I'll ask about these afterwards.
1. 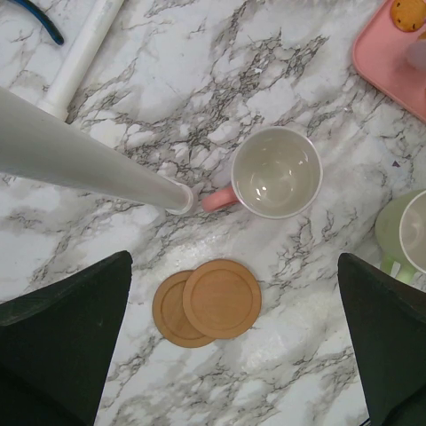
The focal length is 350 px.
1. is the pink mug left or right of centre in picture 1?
right
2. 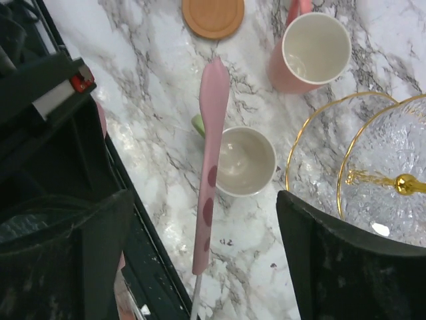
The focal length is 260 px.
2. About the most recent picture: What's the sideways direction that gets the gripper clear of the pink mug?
left
